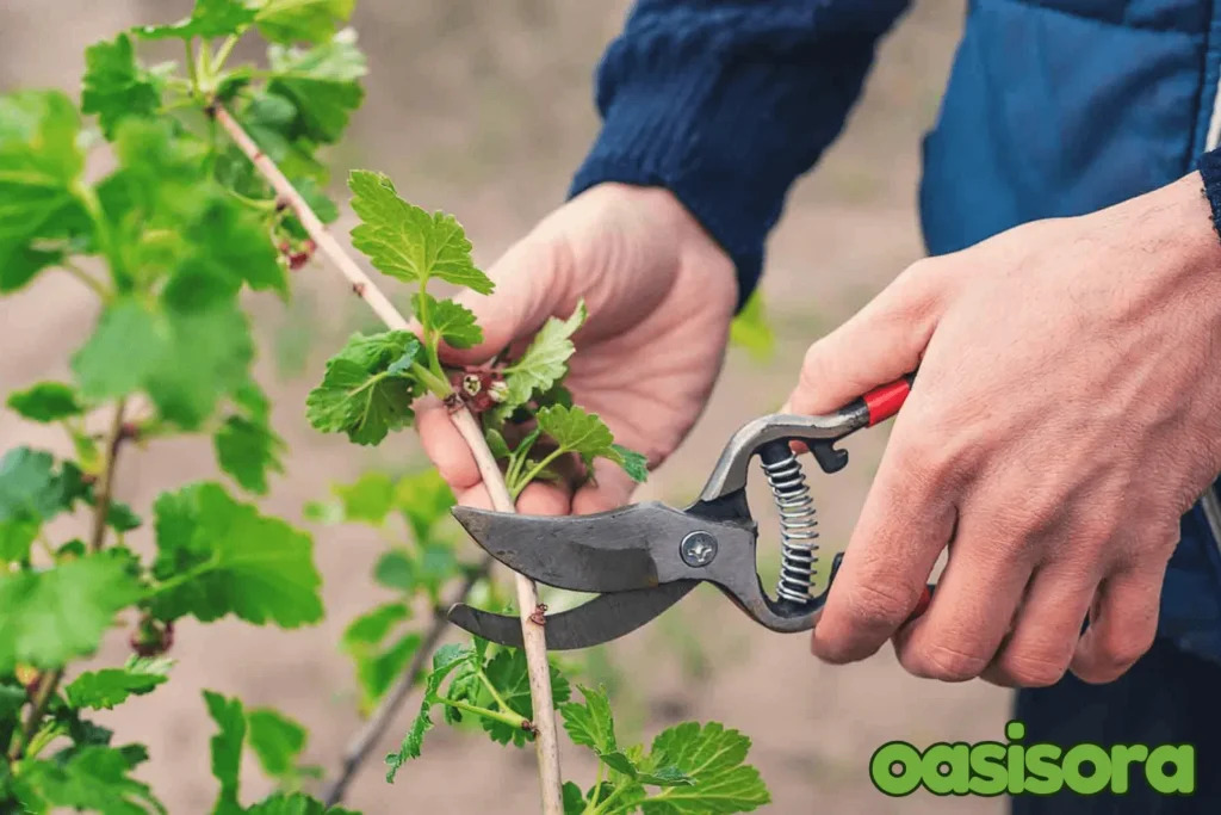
The longest measurement of the coiled metal spring is around 4.2 centimetres.
The breadth of the coiled metal spring is about 1.0 centimetres.
